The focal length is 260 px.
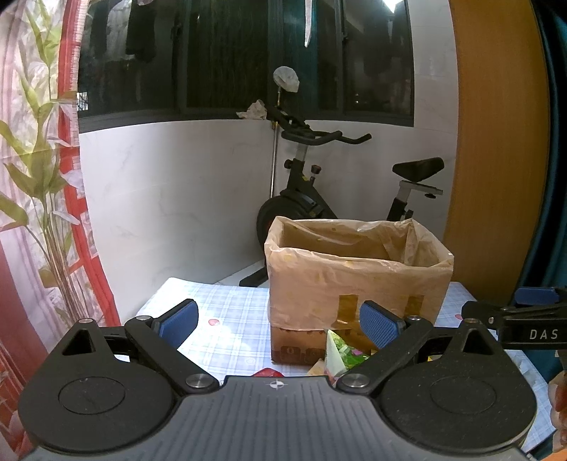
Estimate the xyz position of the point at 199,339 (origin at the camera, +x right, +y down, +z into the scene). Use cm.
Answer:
(-17.7, 20.6, 50.5)

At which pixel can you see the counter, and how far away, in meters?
(226, 318), 0.573 meters

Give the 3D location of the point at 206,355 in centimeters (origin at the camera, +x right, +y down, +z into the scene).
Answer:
(-15.2, 22.2, 46.5)

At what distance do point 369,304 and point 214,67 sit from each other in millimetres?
1708

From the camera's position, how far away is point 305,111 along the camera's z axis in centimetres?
166.8

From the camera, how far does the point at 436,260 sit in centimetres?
38.8

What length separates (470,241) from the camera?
0.671 m

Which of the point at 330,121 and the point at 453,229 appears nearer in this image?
the point at 453,229

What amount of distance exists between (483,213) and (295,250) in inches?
24.75

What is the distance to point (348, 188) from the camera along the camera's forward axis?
1506mm

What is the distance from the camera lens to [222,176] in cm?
143.6

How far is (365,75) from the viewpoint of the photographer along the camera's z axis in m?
1.309

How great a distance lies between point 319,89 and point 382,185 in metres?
0.817

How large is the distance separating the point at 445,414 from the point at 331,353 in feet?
0.983

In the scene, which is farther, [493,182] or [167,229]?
[167,229]

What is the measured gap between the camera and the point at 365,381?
0.196 feet

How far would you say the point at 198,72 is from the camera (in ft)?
4.189

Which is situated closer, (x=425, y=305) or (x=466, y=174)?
(x=425, y=305)
